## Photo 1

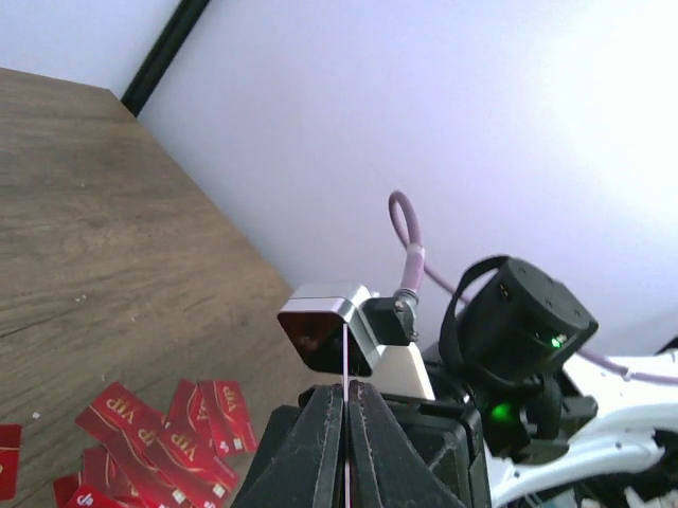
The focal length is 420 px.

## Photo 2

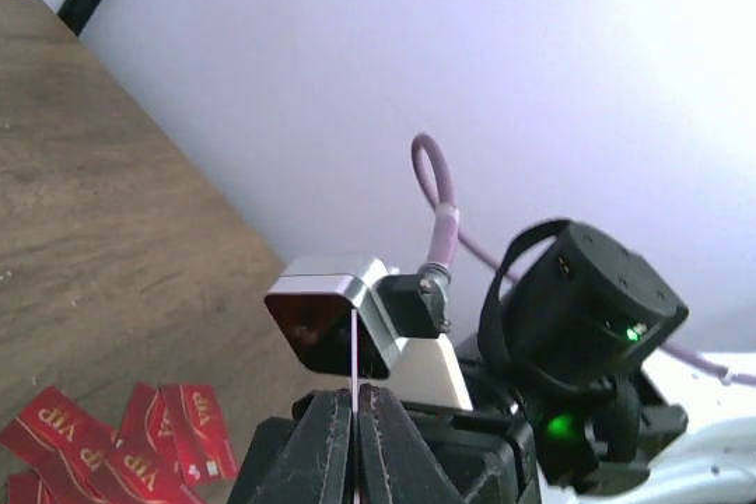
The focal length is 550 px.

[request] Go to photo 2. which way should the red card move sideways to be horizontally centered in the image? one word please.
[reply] right
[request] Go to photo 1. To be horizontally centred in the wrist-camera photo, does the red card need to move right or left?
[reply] right
